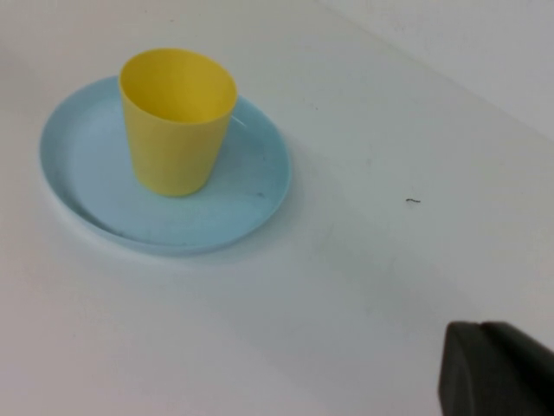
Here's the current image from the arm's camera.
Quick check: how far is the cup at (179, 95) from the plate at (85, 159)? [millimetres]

I get 89 mm.

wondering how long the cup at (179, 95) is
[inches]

About 4.2 in.

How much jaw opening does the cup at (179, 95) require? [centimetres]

I'd put it at 7.2 cm.

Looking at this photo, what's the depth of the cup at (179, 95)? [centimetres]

That's 40.6 cm.

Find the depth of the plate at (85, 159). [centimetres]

The plate at (85, 159) sits about 41.0 cm away.

